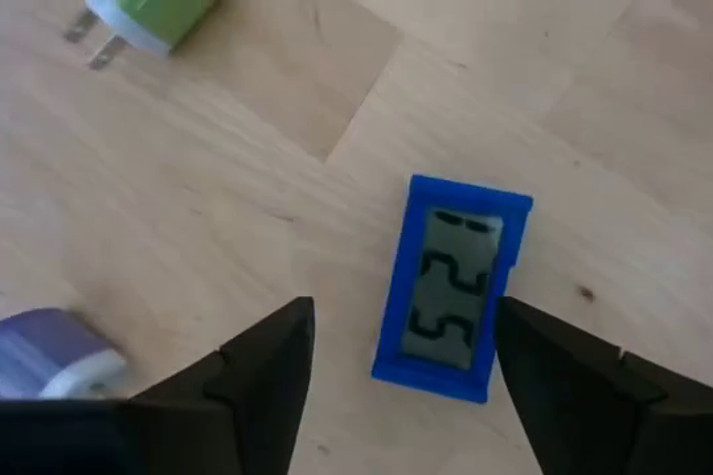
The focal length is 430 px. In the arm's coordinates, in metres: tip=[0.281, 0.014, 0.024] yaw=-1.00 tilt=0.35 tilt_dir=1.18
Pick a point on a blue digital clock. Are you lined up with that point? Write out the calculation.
Blue digital clock: pixel (451, 286)
Going straight down, the gripper lands at: (411, 295)
Gap right in the image ≈ 0.012 m
Gap up in the image ≈ 0.003 m
Image right, in the arm's axes = (cos(yaw), sin(yaw)) = (cos(-1.00), sin(-1.00)) = (0.540, -0.841)
Image up, in the arm's axes = (-sin(yaw), cos(yaw)) = (0.841, 0.540)
Move = gap right × image right + gap up × image up = 0.012 × (0.540, -0.841) + 0.003 × (0.841, 0.540) = (0.009, -0.008) m
Target = tip + move = (0.281, 0.014) + (0.009, -0.008) = (0.290, 0.006) m
Distance to move = √(0.009² + (-0.008)²) = 0.012 m
Lined up (within 0.02 m)? 0.012 < 0.02, so yes
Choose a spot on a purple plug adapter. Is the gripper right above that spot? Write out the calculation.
Purple plug adapter: pixel (32, 357)
Going straight down, the gripper lands at: (411, 295)
Gap right in the image ≈ -0.118 m
Gap up in the image ≈ -0.021 m
Image right, in the arm's axes = (cos(yaw), sin(yaw)) = (cos(-1.00), sin(-1.00)) = (0.540, -0.841)
Image up, in the arm's axes = (-sin(yaw), cos(yaw)) = (0.841, 0.540)
Move = gap right × image right + gap up × image up = -0.118 × (0.540, -0.841) + (-0.021) × (0.841, 0.540) = (-0.081, 0.088) m
Target = tip + move = (0.281, 0.014) + (-0.081, 0.088) = (0.200, 0.102) m
Distance to move = √((-0.081)² + 0.088²) = 0.120 m
Lined up (within 0.02 m)? 0.120 ≥ 0.02, so no
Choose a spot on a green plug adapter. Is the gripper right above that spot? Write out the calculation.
Green plug adapter: pixel (155, 20)
Going straight down, the gripper lands at: (411, 295)
Gap right in the image ≈ -0.079 m
Gap up in the image ≈ 0.084 m
Image right, in the arm's axes = (cos(yaw), sin(yaw)) = (cos(-1.00), sin(-1.00)) = (0.540, -0.841)
Image up, in the arm's axes = (-sin(yaw), cos(yaw)) = (0.841, 0.540)
Move = gap right × image right + gap up × image up = -0.079 × (0.540, -0.841) + 0.084 × (0.841, 0.540) = (0.028, 0.112) m
Target = tip + move = (0.281, 0.014) + (0.028, 0.112) = (0.309, 0.126) m
Distance to move = √(0.028² + 0.112²) = 0.115 m
Lined up (within 0.02 m)? 0.115 ≥ 0.02, so no
